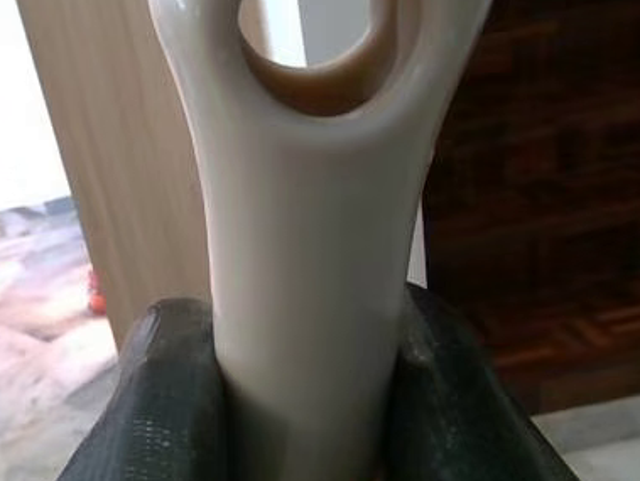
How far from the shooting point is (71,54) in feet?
3.925

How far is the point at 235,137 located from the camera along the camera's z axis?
0.198ft

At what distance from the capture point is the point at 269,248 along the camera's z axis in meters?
0.063

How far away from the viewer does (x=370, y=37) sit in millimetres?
72

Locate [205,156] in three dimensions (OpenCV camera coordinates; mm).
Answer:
(-11, -8, 63)

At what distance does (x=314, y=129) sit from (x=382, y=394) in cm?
3.1

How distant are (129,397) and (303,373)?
0.017 m

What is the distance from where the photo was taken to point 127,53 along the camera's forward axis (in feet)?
3.979

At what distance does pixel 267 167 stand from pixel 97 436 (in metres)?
0.030

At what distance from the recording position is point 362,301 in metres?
0.067

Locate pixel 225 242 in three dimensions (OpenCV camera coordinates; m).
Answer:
(-0.009, 0.000, 0.066)

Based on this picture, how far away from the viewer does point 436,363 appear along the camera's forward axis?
7.4 centimetres

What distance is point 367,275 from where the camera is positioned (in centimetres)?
6.6

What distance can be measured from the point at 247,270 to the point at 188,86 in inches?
0.70

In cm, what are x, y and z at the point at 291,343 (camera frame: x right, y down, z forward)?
(-0.3, 1.0, 6.8)

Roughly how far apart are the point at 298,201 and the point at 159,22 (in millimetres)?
20

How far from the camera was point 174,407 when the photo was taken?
0.064 m
